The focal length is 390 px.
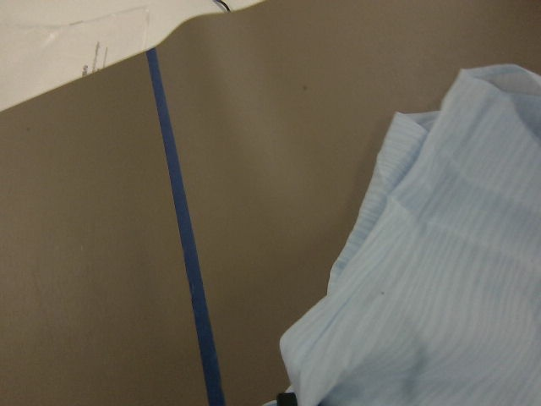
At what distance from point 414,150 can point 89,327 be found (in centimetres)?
25.4

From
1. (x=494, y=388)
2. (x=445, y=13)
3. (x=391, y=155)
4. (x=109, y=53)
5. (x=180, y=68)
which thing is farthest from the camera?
(x=109, y=53)

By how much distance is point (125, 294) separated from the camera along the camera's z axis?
0.28m

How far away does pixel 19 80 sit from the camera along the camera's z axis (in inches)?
22.18

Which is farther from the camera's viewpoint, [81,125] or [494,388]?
[81,125]

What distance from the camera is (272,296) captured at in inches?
9.99

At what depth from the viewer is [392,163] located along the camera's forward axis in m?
0.26

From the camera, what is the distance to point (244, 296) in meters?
0.26

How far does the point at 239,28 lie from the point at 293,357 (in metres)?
0.30

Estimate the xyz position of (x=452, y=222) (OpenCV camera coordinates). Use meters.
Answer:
(0.110, 0.010, 0.238)

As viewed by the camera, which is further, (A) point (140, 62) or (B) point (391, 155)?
(A) point (140, 62)

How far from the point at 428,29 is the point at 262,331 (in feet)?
0.88

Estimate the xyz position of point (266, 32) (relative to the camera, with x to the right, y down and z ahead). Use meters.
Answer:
(-0.004, -0.156, 0.356)

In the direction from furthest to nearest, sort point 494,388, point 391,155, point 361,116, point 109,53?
point 109,53 > point 361,116 > point 391,155 > point 494,388

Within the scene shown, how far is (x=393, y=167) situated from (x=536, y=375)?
13.9cm

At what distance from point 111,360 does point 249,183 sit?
153 mm

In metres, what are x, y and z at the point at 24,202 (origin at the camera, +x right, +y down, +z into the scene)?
(-0.212, -0.002, 0.338)

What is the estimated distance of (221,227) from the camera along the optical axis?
0.28 metres

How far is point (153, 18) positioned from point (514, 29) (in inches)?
18.60

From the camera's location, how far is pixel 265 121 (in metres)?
0.32

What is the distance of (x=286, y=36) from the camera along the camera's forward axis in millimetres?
348

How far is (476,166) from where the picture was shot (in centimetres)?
24.9
